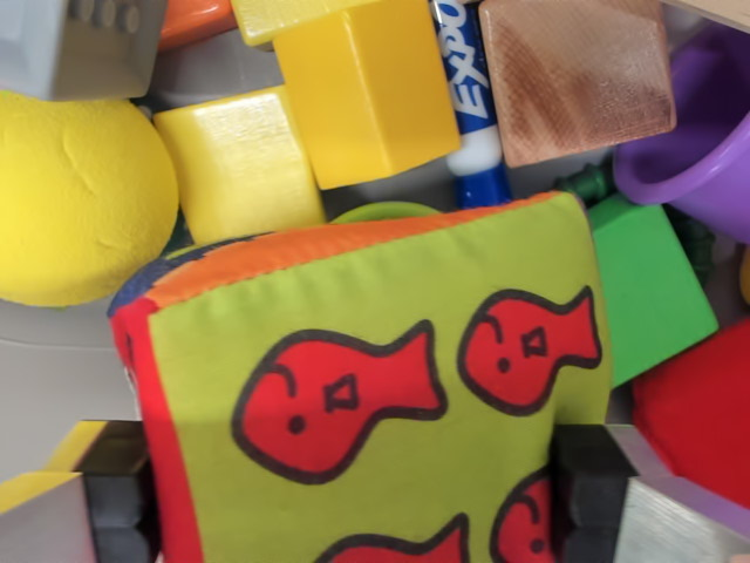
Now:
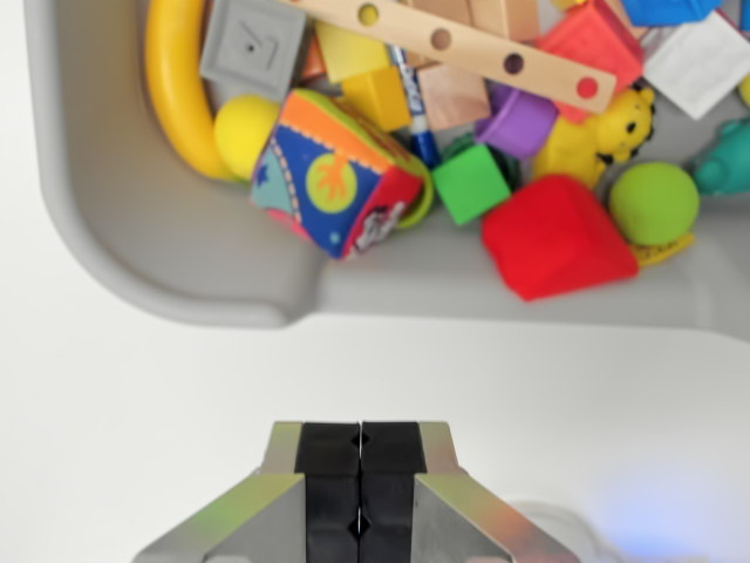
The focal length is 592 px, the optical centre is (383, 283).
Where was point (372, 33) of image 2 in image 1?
out of view
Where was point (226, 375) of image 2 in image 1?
out of view
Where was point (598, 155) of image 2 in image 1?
out of view
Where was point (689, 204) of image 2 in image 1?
out of view
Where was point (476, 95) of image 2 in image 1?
[642, 76]
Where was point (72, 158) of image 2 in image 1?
out of view
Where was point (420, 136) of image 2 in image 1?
[477, 179]
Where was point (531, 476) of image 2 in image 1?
out of view
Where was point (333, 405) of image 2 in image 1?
out of view
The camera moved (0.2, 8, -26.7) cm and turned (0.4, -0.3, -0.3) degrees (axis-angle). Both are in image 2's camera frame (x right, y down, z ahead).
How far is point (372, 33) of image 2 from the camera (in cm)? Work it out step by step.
In image 1: out of view, so can't triangulate
Depth by eye: about 39.1 cm
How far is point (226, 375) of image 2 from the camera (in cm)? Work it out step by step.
In image 1: out of view, so can't triangulate
Depth by eye: about 52.4 cm
